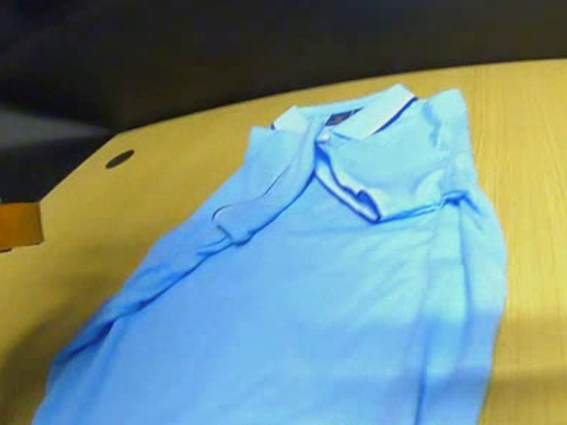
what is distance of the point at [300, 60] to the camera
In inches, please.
About 25.0 inches
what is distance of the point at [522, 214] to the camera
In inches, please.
About 10.9 inches
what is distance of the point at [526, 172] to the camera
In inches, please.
About 12.4 inches
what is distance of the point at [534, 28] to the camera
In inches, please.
About 18.9 inches
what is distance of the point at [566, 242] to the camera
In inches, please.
About 9.5 inches
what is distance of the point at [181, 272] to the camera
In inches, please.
About 14.2 inches
